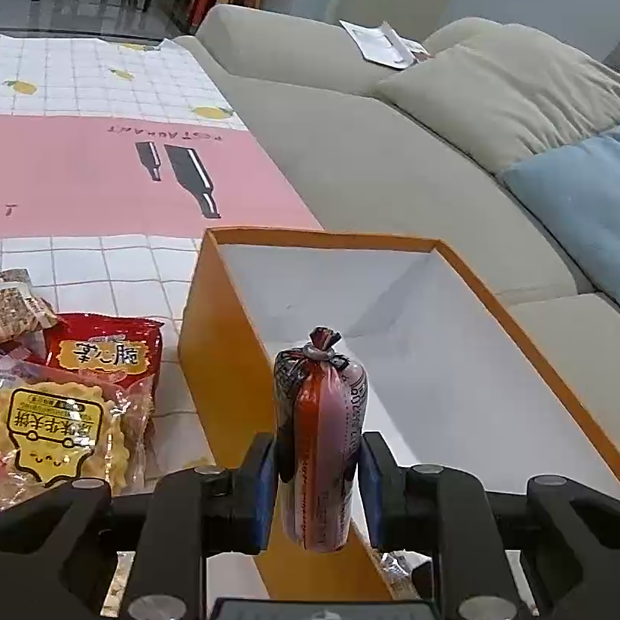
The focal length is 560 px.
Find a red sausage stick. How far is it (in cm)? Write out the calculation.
Location: (321, 443)
Edges: (275, 440), (360, 439)
Size in the image = sqrt((360 - 275)^2 + (440 - 439)^2) = 85 px
True size ≈ 2.0 cm
Distance from the camera = focal length * true size / size in the image = 560 * 2.0 / 85 = 13.2 cm
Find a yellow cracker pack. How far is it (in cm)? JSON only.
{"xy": [60, 435], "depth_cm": 28.1}
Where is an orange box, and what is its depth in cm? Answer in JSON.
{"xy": [230, 337], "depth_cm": 32.4}
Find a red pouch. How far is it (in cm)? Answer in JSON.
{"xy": [113, 352], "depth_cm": 36.0}
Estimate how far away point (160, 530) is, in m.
0.080
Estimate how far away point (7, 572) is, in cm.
6.2
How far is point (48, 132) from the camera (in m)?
0.611
